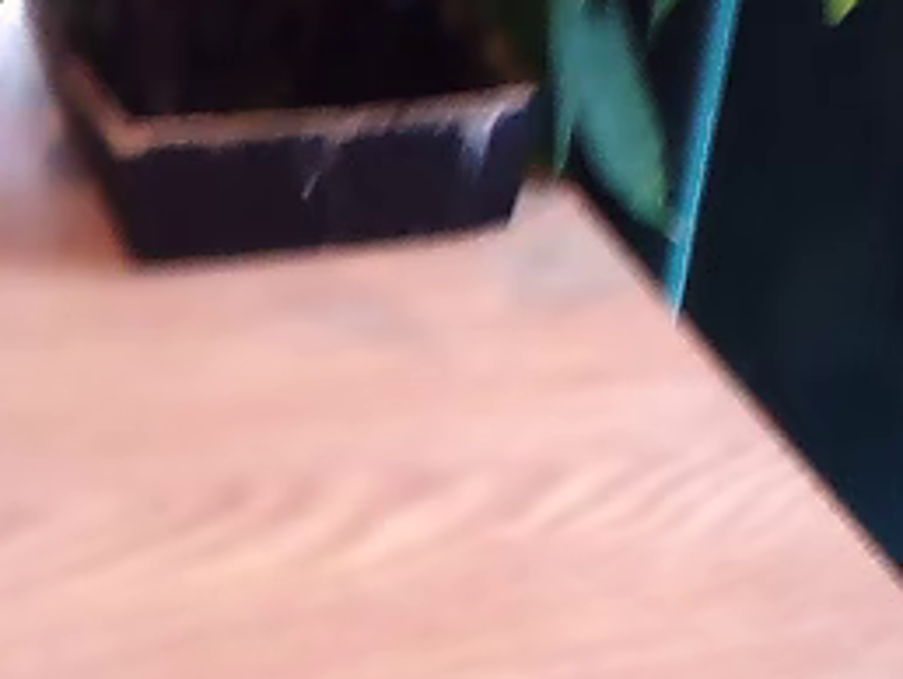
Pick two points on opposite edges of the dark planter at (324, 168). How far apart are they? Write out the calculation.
Real size ~ 12.8 cm
Edge pixels: (67, 116), (510, 206)
Size in the image = sqrt((510 - 67)**2 + (206 - 116)**2) = 452 px
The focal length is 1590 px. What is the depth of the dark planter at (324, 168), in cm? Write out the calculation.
Depth = focal length * real size / size in the image = 1590 * 12.8 / 452 = 45.0 cm
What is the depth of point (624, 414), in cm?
39.4
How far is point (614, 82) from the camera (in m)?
0.507
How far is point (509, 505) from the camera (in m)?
0.361
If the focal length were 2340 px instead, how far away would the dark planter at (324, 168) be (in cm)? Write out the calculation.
Depth = focal length * real size / size in the image = 2340 * 12.8 / 452 = 66.3 cm
